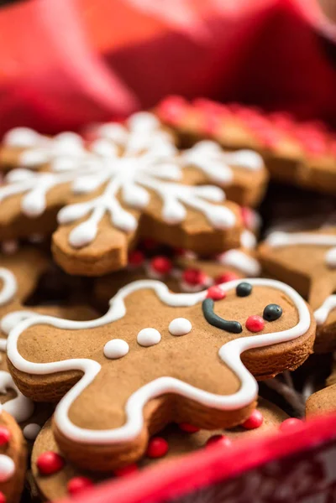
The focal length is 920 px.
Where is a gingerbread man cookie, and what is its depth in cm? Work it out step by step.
Pixel: (159, 362)
Endpoints: (28, 395), (312, 322)
Apparent size = √((312 − 28)² + (395 − 322)²) = 293 px
Actual size ≈ 9.4 cm
Distance from the camera = focal length × actual size ÷ apparent size = 920 × 9.4 ÷ 293 = 29.5 cm
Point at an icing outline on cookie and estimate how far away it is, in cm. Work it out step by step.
Pixel: (156, 384)
Endpoints: (18, 369), (307, 329)
Apparent size = √((307 − 18)² + (369 − 329)²) = 292 px
Actual size ≈ 9.1 cm
Distance from the camera = focal length × actual size ÷ apparent size = 920 × 9.1 ÷ 292 = 28.7 cm
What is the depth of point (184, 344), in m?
0.30
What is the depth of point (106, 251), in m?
0.33
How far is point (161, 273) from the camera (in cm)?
35.7
